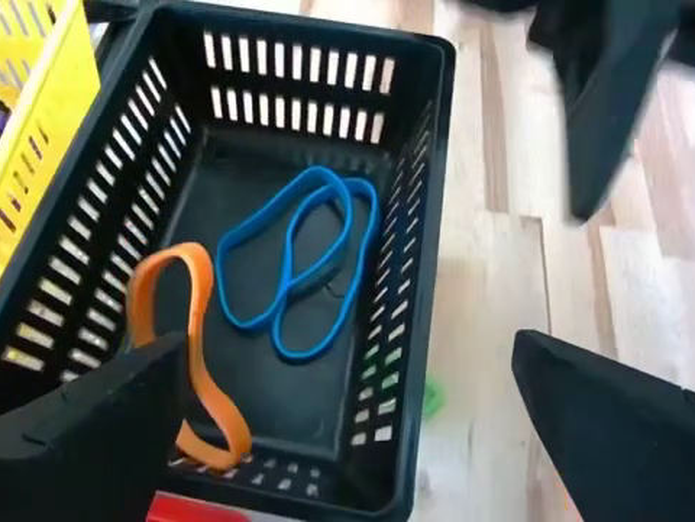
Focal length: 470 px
What is the direct line distance between point (572, 373) and point (304, 222) (cm)?
12.9 centimeters

Between the black slatted plastic basket @ (249, 279) and point (58, 208), what's the distance (cm)?
7.5 centimeters

Find the yellow basket and give the pixel.
(10, 134)

depth of point (689, 445)
Measure in cm.
6.7 centimeters

